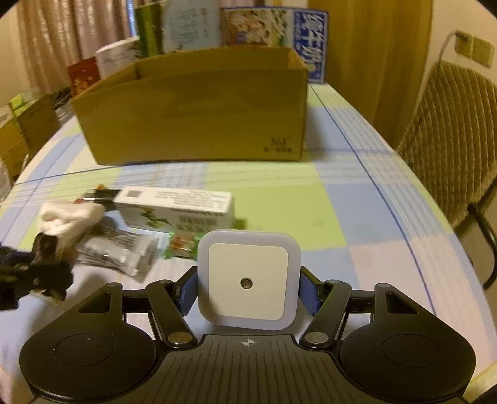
Operator: From a fixed spot the same distance from both, which of the cardboard box at pixel (226, 103) or the white square night-light would need more zoom to fill the frame?
Robot: The white square night-light
Operator: If the white square night-light and the cardboard box at pixel (226, 103) were moved into a crowded drawer, which would need the larger clear patch, the white square night-light or the cardboard box at pixel (226, 103)?
Robot: The cardboard box
